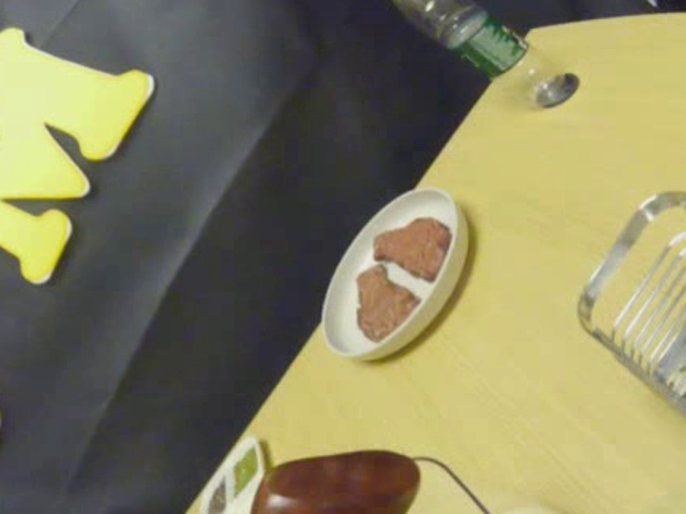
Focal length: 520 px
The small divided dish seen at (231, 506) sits 52.9 centimetres from the camera.
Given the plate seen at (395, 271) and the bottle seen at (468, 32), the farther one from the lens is the plate.
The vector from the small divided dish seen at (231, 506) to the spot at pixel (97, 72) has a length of 67.7 centimetres.
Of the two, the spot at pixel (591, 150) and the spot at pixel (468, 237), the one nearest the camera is the spot at pixel (591, 150).
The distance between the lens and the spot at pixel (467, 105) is 71.4 centimetres.
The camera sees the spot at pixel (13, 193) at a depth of 62.1 centimetres.
